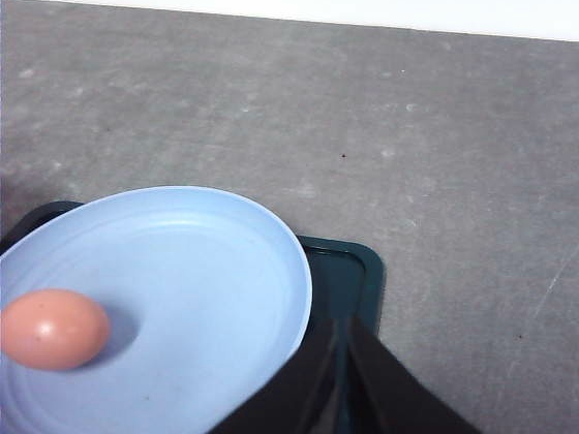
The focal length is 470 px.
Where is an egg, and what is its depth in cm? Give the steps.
Pixel: (56, 328)
Edge pixels: (55, 288), (55, 369)
Size in the image = 369 - 288 = 81 px
Physical size ~ 4.3 cm
Distance = focal length * physical size / size in the image = 470 * 4.3 / 81 = 25.0 cm
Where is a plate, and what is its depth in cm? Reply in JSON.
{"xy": [199, 276], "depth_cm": 30.8}
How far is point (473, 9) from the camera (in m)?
0.59
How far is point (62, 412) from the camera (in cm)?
24.2
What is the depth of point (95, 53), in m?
0.55
